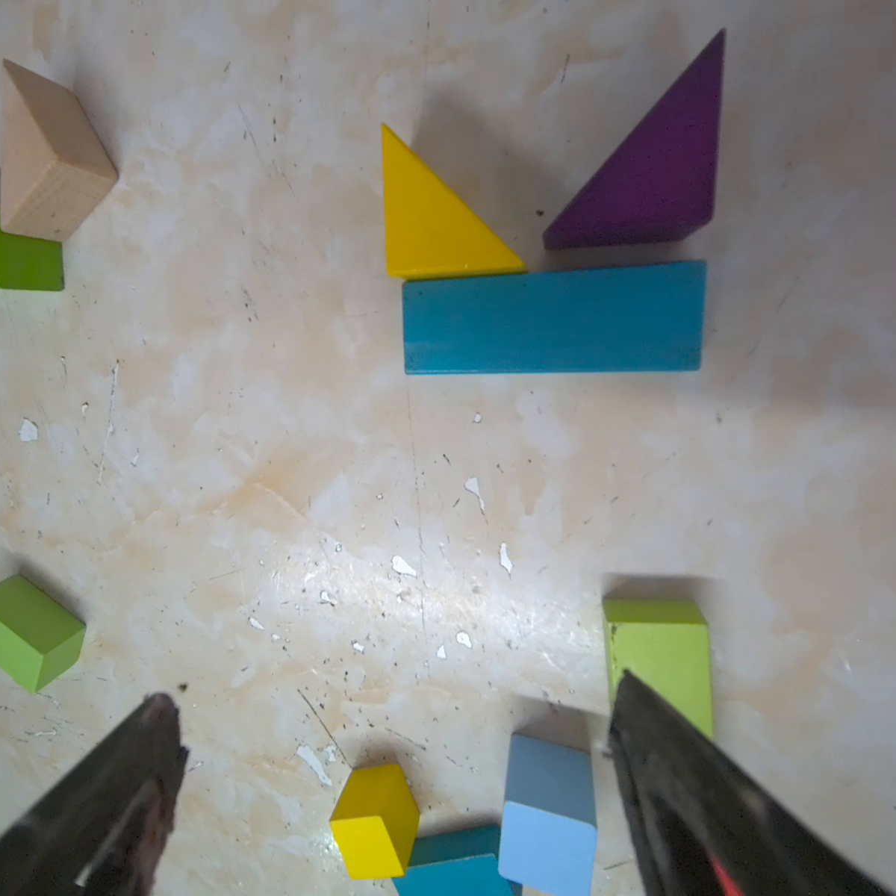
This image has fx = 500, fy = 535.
My fingers vs the yellow wedge at (435, 217): how far apart, left to right, in m? Return JSON. Positive means right. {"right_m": 0.009}
Shift needed to aim at the flat teal bar at (551, 318), excluding any forward motion, in m? Return JSON. Positive means right and down. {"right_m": 0.046, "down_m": -0.049}
up/down in my cam frame to face the yellow wedge at (435, 217)
Return JSON. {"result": "up"}
In the approach direction, what's the distance between the fingertips and the yellow wedge at (435, 217), in m? Return JSON. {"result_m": 0.098}
